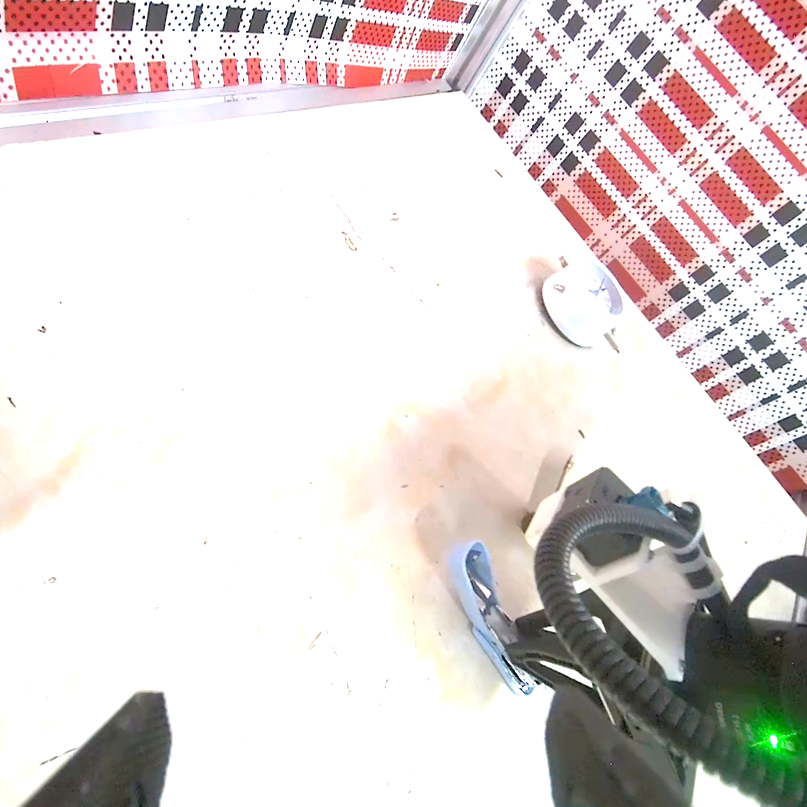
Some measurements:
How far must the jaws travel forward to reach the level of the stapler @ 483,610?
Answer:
20cm
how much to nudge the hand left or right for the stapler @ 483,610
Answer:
right by 9cm
